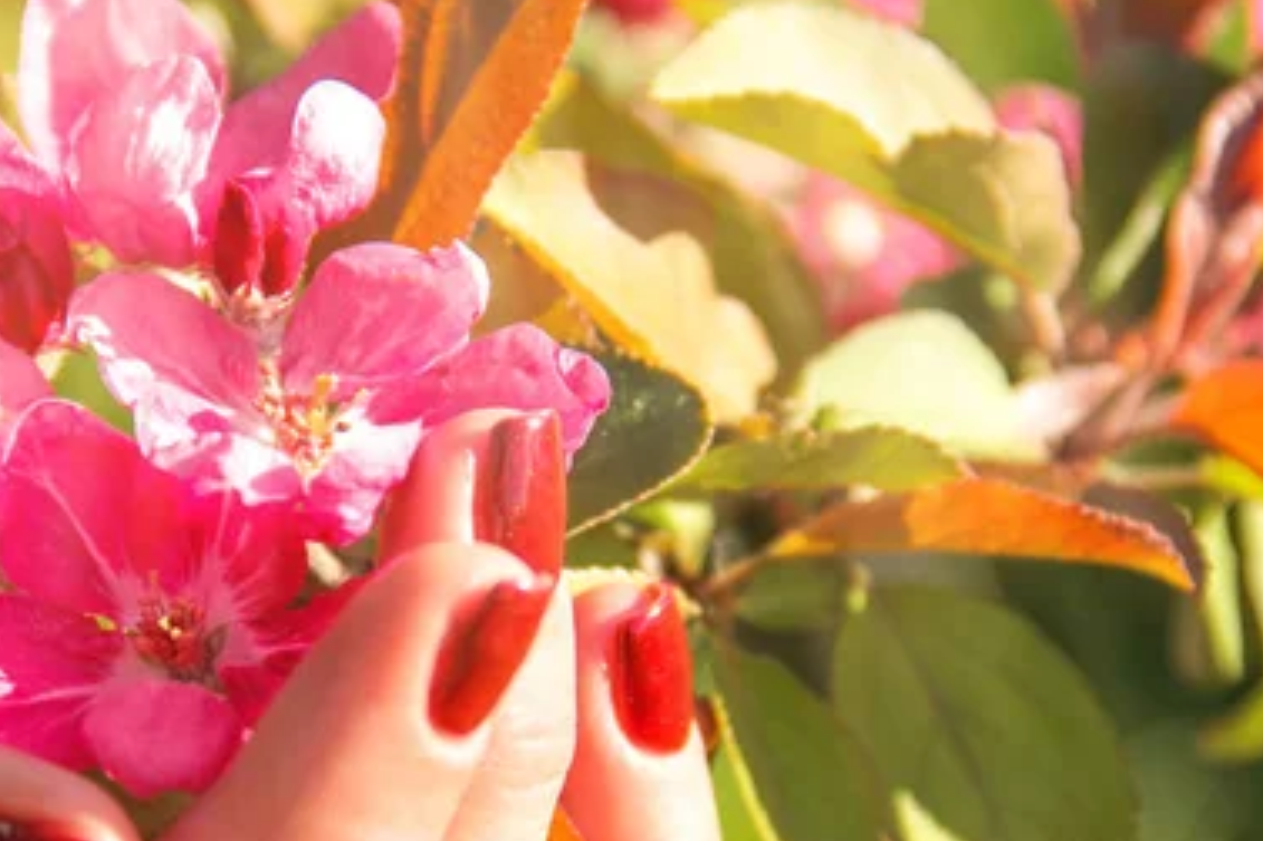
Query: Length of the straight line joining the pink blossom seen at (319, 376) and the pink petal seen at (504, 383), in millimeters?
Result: They're about 14 mm apart.
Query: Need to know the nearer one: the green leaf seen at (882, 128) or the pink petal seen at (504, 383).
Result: It's the pink petal.
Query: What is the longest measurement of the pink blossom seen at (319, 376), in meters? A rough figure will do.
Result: close to 0.04 m
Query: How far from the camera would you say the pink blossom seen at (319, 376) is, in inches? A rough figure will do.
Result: Roughly 9 in from the viewpoint.
